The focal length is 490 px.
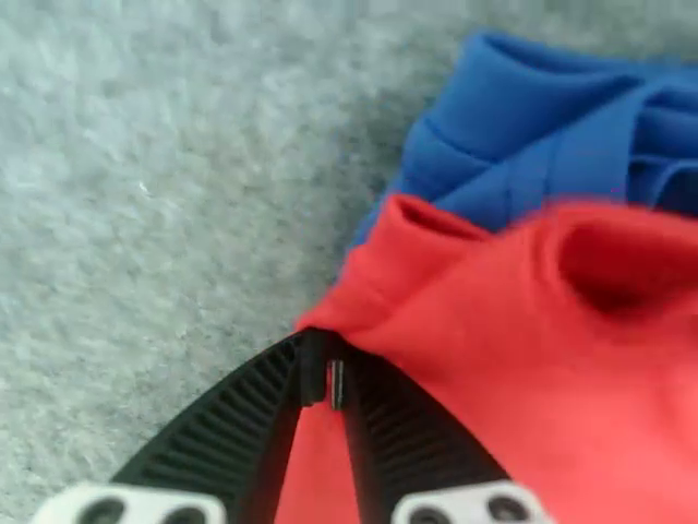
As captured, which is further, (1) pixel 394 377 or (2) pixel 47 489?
(2) pixel 47 489

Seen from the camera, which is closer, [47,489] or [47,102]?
[47,102]

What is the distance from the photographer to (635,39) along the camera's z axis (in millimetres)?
96

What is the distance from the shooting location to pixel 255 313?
0.14 m

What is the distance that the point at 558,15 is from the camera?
95 millimetres

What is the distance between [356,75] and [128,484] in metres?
0.09

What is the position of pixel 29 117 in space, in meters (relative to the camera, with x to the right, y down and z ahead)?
(-0.072, -0.032, 0.113)

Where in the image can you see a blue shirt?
(545, 143)

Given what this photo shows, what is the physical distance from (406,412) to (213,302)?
0.204ft

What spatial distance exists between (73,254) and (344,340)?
74mm

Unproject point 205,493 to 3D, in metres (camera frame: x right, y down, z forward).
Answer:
(-0.022, 0.037, 0.079)

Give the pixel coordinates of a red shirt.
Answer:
(524, 361)

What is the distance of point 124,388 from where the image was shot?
0.497 feet

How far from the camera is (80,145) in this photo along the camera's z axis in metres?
0.12

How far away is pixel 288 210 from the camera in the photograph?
0.12 m

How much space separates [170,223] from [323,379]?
54mm

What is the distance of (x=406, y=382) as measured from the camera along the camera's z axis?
0.361 ft

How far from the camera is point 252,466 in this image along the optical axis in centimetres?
8.6
